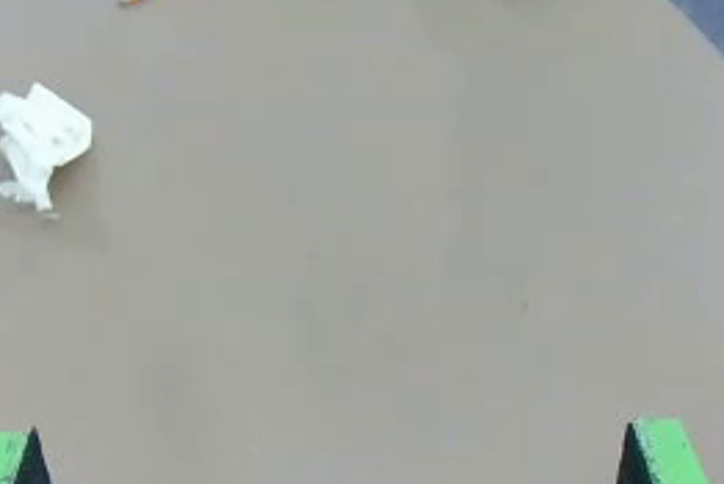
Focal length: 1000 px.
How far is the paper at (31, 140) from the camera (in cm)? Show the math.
Actual span ≈ 5.8 cm
Endpoints: (0, 192), (57, 97)
Span in the image = √((57 - 0)² + (192 - 97)²) = 111 px
Depth = focal length · actual span / span in the image = 1000 · 5.8 / 111 = 52.3 cm
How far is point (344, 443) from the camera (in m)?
0.469
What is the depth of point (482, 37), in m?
0.570
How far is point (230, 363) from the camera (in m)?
0.481
